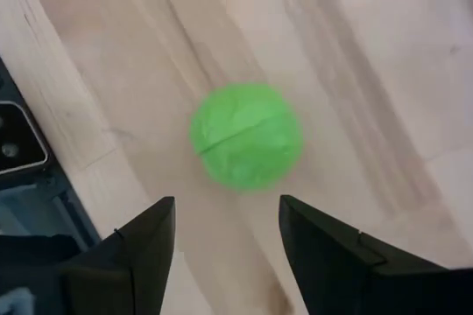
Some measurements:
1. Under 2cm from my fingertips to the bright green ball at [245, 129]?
nope
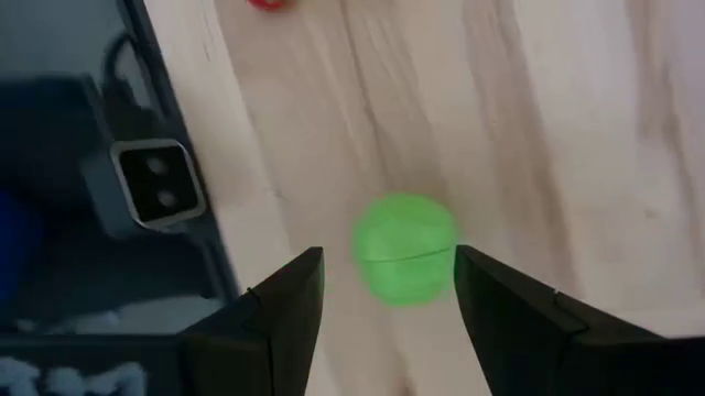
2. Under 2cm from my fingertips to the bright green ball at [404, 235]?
nope
